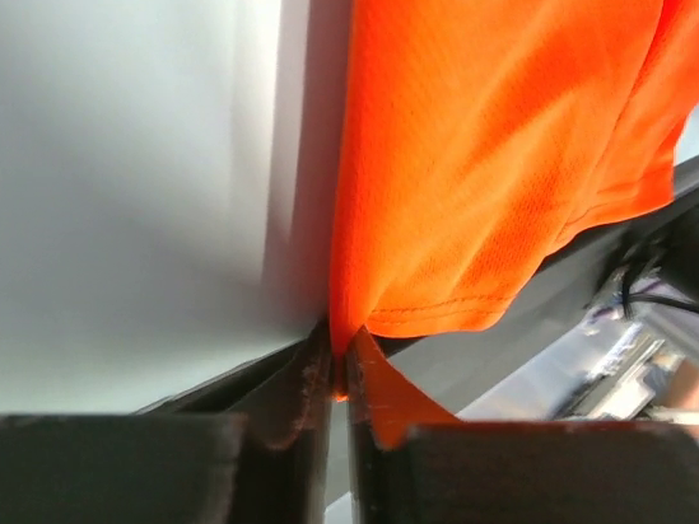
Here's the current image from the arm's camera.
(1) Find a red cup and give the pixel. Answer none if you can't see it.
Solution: none
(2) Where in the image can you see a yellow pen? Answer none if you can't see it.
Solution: none
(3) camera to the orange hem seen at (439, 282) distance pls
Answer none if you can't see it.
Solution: 6.5 inches.
